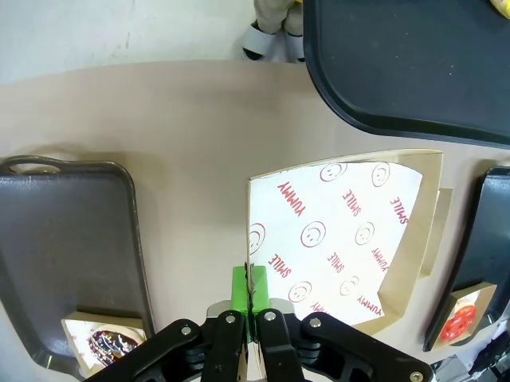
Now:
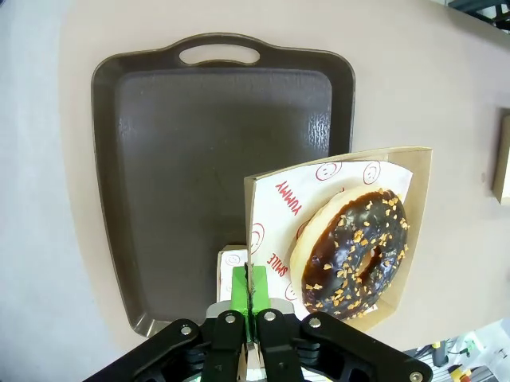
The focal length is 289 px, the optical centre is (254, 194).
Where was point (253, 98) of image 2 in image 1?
[64, 201]
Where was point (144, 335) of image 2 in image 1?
[43, 366]
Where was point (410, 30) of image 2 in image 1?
[216, 108]
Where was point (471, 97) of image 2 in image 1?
hidden
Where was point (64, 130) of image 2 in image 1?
out of view
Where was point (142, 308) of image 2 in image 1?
[38, 346]
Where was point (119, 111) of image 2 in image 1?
out of view
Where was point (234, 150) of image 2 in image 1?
[60, 243]
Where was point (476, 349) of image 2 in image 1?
out of view
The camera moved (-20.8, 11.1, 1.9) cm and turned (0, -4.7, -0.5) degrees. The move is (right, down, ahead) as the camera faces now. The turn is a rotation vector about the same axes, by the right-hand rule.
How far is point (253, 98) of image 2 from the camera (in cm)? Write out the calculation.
Match in image 1: (64, 201)
Lens distortion: too large to triangulate
Depth by eye ≈ 30.3 cm
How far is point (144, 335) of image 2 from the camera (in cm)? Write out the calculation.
Match in image 1: (43, 366)
Lens distortion: too large to triangulate
Depth by eye ≈ 38.2 cm
